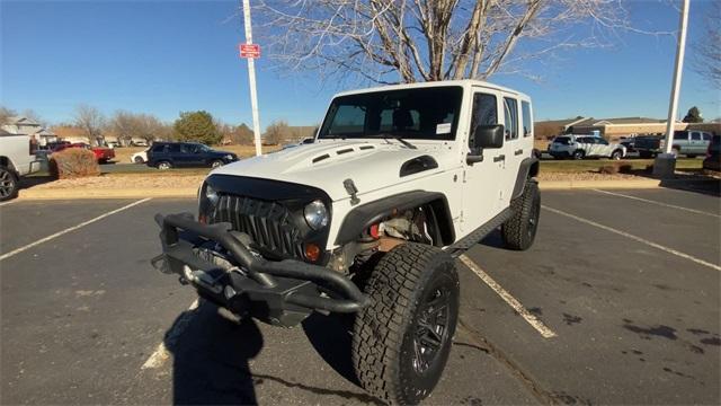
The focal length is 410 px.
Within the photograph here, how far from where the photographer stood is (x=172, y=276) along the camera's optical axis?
4699 millimetres

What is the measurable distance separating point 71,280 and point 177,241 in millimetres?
2730

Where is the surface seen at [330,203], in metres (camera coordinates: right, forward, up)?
(-0.17, 2.34, 0.00)

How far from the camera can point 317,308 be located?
2.10 meters

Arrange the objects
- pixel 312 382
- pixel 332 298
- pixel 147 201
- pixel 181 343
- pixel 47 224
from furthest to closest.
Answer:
1. pixel 147 201
2. pixel 47 224
3. pixel 181 343
4. pixel 312 382
5. pixel 332 298

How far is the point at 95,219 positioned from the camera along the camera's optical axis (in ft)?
25.6

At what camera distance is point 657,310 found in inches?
148

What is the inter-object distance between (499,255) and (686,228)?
3934 mm

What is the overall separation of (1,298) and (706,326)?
6522 millimetres

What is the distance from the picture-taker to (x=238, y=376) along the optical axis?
2807mm

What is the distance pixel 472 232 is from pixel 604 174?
1189cm

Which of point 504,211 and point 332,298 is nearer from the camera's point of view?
point 332,298

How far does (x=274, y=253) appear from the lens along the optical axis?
2.49 metres

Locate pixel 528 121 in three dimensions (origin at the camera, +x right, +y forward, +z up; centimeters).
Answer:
(238, 583, 115)

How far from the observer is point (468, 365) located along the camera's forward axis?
9.58ft

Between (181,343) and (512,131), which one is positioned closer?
(181,343)

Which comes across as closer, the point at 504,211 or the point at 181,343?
the point at 181,343

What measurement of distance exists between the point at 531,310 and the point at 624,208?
251 inches

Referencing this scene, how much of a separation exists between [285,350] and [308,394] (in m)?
0.57

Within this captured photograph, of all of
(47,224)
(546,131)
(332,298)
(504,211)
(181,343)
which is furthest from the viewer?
(546,131)

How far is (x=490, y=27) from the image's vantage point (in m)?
9.08

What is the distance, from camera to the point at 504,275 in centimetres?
464

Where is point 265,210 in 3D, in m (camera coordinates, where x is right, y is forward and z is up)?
(-0.59, 2.55, -0.05)
